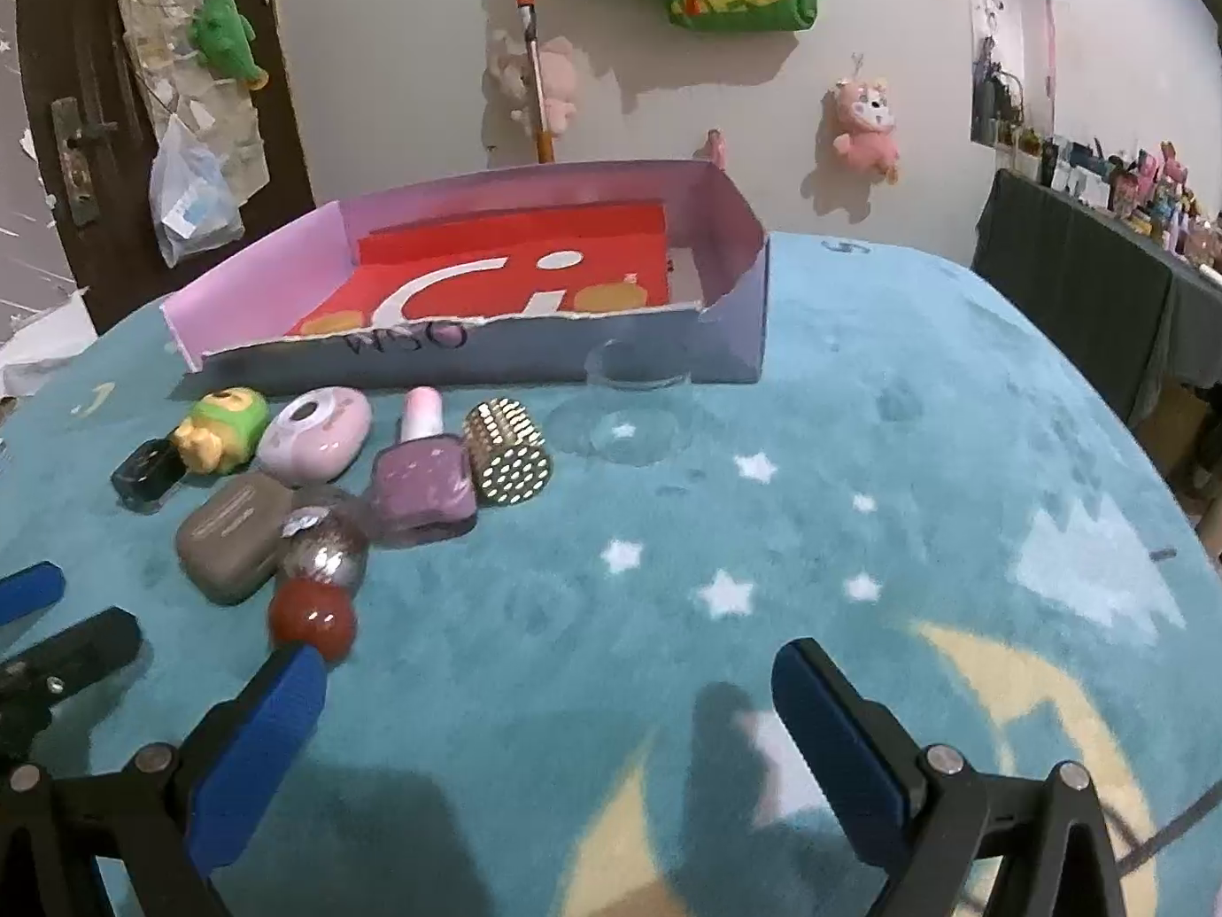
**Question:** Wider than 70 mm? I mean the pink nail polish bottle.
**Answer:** no

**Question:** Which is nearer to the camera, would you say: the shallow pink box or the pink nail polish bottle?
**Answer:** Should be the pink nail polish bottle.

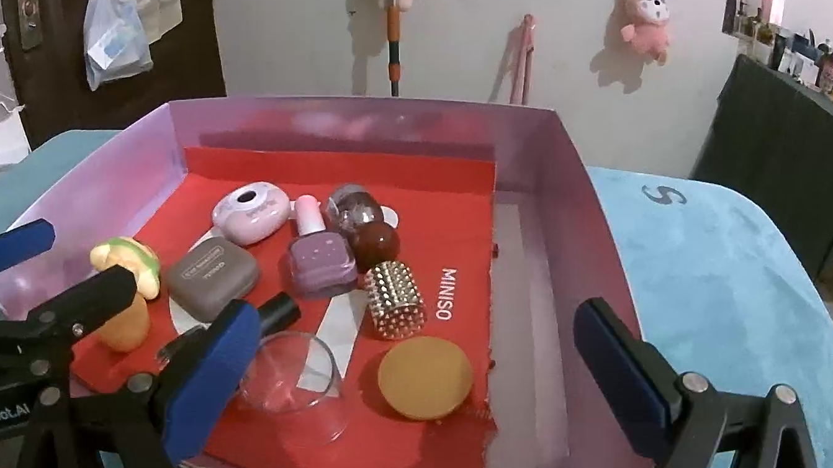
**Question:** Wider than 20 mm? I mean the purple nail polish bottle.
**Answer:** yes

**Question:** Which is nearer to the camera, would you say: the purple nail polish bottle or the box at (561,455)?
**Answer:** Should be the box.

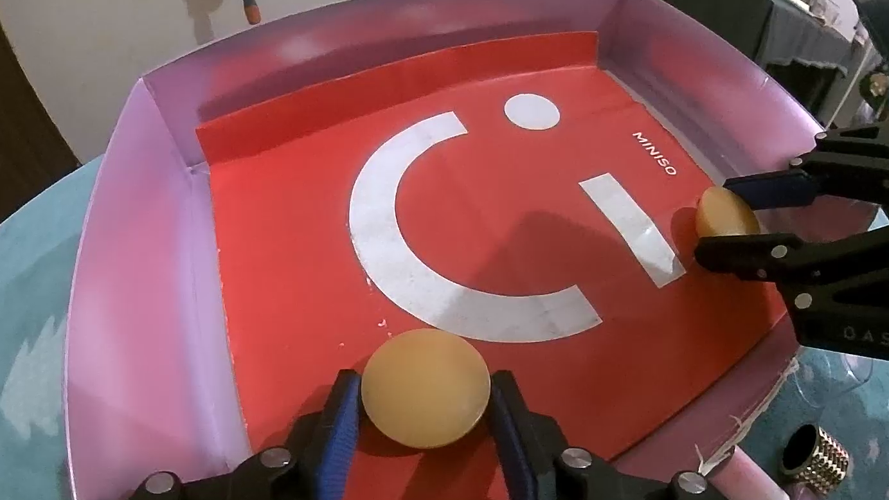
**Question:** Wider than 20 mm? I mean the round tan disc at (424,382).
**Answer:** yes

